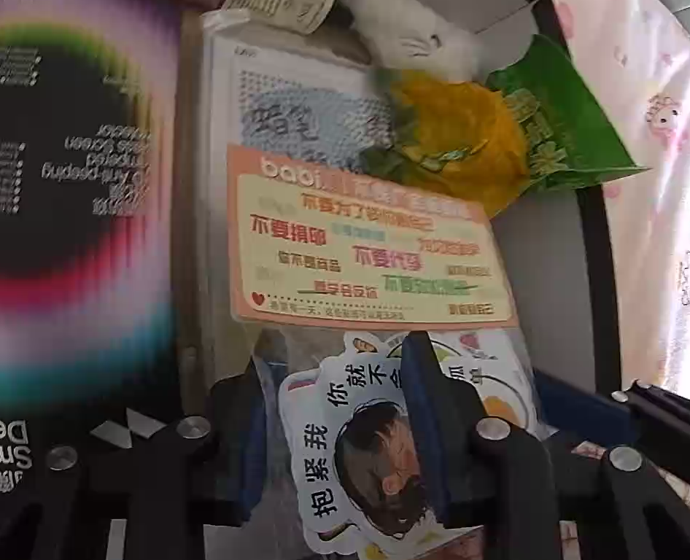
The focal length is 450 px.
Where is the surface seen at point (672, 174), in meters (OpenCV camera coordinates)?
(0.339, -0.098, 0.363)

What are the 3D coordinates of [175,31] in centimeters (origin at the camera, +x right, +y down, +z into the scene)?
(-6.6, -9.4, 14.4)

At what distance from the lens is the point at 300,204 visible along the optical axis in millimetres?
137

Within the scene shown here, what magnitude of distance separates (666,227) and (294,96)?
38.2 cm

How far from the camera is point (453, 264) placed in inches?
6.31

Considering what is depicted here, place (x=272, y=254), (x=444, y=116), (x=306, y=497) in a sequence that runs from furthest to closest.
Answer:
(x=444, y=116), (x=272, y=254), (x=306, y=497)

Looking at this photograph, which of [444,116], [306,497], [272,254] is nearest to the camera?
[306,497]

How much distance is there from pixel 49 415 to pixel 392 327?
11.0 centimetres

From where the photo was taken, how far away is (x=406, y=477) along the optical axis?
0.115 metres

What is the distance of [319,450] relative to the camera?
0.359 ft

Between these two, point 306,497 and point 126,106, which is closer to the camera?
point 306,497

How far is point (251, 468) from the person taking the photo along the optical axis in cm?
8.0

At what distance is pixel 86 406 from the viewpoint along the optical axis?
11.8cm

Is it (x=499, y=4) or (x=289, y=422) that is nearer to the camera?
(x=289, y=422)

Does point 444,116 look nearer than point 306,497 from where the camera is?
No

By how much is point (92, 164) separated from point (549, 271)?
0.222 metres

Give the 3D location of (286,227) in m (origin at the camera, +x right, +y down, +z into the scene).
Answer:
(-0.017, -0.015, 0.132)

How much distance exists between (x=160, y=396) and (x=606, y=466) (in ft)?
0.411

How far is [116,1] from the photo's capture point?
0.424 ft

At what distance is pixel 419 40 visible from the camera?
200mm

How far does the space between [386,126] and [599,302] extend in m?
0.140

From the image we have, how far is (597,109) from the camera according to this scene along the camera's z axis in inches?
7.45

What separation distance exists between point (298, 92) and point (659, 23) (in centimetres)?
52.9
